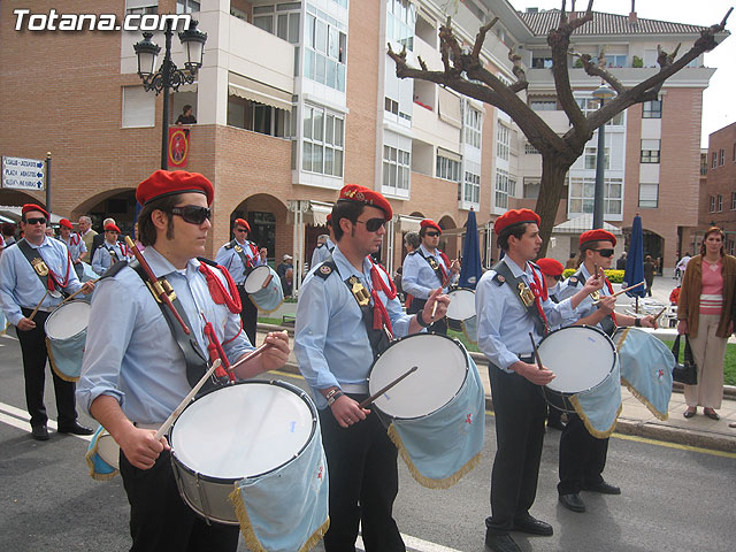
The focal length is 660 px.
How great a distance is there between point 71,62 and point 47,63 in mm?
1122

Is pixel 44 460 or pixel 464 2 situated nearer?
pixel 44 460

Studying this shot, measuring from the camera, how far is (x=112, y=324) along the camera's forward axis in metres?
2.32

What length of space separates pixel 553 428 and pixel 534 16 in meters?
54.1

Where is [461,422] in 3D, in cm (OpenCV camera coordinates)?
(43, 68, 305)

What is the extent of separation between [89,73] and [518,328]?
20374 millimetres

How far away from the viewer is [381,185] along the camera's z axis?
89.8ft

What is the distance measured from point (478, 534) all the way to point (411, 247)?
20.6ft

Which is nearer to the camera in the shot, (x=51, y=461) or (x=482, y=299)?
(x=482, y=299)

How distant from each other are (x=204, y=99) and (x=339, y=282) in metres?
17.1

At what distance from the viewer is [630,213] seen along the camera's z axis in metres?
47.3

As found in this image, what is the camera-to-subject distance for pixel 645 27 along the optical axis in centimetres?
5075

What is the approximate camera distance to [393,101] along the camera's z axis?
91.8 ft

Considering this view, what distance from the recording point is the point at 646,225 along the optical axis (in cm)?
4672

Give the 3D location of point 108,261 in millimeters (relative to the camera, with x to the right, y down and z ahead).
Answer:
(-5648, -313, 14375)

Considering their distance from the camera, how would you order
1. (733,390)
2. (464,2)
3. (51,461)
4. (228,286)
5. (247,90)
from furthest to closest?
(464,2)
(247,90)
(733,390)
(51,461)
(228,286)

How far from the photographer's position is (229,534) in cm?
257

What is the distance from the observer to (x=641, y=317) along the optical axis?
17.9 feet

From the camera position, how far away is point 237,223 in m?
9.92

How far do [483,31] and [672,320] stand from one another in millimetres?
7594

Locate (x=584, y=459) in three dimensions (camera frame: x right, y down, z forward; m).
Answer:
(1.58, 1.34, 4.82)

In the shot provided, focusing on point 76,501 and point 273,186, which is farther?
point 273,186

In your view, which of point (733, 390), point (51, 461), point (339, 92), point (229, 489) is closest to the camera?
point (229, 489)
